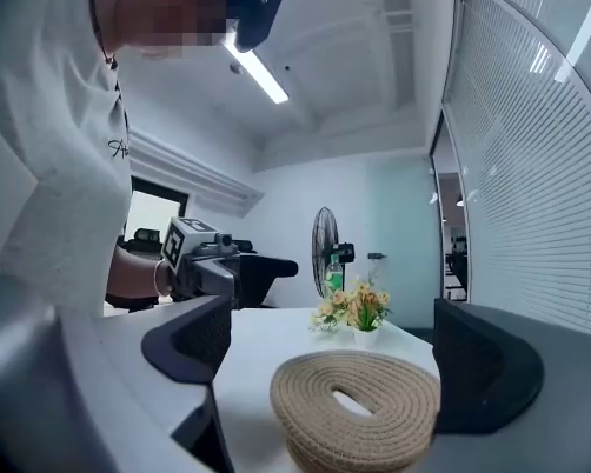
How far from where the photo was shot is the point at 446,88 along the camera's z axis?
2.639ft

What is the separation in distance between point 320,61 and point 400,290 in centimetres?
312.5

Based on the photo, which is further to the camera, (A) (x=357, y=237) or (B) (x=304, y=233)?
(B) (x=304, y=233)

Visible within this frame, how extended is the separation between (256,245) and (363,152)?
7.573ft

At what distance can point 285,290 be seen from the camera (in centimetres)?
271.8

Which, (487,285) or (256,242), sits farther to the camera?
(256,242)

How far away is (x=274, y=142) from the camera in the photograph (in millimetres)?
3227

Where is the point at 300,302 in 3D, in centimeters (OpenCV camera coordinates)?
(6.1, 96.8, 256.4)

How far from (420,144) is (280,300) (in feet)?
10.186

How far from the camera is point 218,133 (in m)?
2.653

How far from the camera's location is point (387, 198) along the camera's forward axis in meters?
2.047

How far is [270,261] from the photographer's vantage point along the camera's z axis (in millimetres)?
294

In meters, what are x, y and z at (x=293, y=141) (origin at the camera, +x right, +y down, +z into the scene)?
(-0.074, -1.719, 2.994)

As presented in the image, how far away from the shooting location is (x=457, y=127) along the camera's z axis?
0.847m

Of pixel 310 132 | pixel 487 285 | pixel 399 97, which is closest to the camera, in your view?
pixel 487 285

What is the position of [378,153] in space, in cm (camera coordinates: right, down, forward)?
(115.4, -117.0, 216.2)

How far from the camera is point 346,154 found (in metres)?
2.435

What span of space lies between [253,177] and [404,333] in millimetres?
3435

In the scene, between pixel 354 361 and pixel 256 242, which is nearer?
pixel 354 361

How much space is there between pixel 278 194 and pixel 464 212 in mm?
2608

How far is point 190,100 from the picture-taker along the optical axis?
2.122 meters

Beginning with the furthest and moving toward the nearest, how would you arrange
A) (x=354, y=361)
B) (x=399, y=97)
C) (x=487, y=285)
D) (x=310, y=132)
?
(x=310, y=132), (x=399, y=97), (x=487, y=285), (x=354, y=361)

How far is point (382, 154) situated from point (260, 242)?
237.0cm
